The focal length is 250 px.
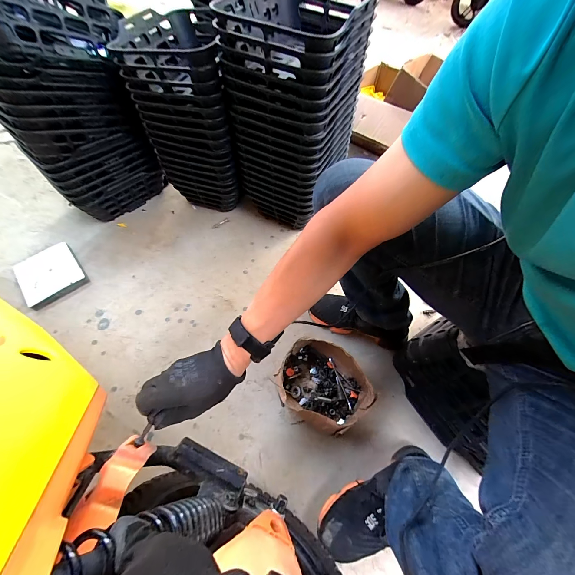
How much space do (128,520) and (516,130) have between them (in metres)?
0.42

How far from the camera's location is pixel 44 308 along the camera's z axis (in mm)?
728

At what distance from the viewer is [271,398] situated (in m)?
0.62

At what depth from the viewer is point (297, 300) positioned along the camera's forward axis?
344 mm

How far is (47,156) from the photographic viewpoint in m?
0.68

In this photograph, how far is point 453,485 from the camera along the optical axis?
389 millimetres

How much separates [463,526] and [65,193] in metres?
1.11

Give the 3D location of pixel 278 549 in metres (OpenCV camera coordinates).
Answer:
(-0.010, 0.288, 0.279)

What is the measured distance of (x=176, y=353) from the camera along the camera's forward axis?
2.226ft

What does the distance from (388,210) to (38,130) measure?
0.88 metres

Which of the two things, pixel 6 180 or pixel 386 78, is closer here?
pixel 6 180

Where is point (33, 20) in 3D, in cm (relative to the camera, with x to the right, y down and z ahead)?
(-56.5, -59.4, 56.4)

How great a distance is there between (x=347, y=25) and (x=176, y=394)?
0.67 m

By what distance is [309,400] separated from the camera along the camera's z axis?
0.61 metres

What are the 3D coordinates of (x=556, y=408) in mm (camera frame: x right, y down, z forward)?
(300, 135, 284)

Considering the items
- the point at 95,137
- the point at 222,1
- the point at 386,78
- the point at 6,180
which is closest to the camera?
the point at 222,1

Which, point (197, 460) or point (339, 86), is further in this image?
point (339, 86)

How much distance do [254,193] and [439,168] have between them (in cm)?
67.0

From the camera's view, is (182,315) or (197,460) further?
(182,315)

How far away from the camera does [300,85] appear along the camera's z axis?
0.51m

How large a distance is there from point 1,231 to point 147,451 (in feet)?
3.60

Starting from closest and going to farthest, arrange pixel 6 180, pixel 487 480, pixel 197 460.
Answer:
pixel 487 480, pixel 197 460, pixel 6 180

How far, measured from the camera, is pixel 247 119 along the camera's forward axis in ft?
2.06
